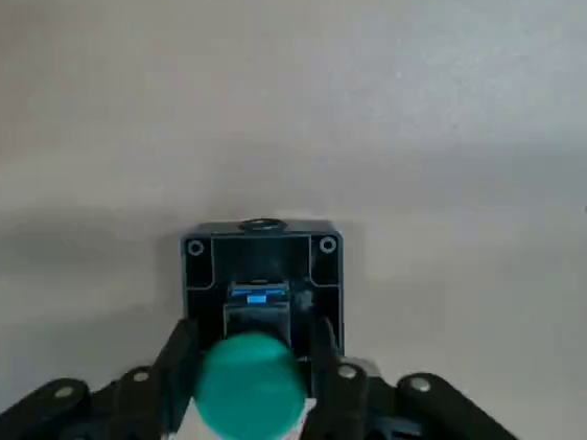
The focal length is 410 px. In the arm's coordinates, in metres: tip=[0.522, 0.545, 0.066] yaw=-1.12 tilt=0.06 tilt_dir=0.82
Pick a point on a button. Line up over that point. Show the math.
Button: at (250, 387)
Going straight down, the gripper lands at: (256, 332)
Error right in the image ~ 0.000 m
Error up in the image ~ -0.010 m
Image right, in the arm's axes = (cos(yaw), sin(yaw)) = (cos(-1.12), sin(-1.12)) = (0.436, -0.900)
Image up, in the arm's axes = (-sin(yaw), cos(yaw)) = (0.900, 0.436)
Move = error right * image right + error up * image up = 0.000 * (0.436, -0.900) + (-0.010) * (0.900, 0.436) = (-0.009, -0.004) m
New position = tip + move = (0.522, 0.545) + (-0.009, -0.004) = (0.513, 0.541) m
Length of the move = sqrt((-0.009)**2 + (-0.004)**2) = 0.010 m
Lined up to begin with (within 0.02 m)? 0.010 < 0.02, so yes
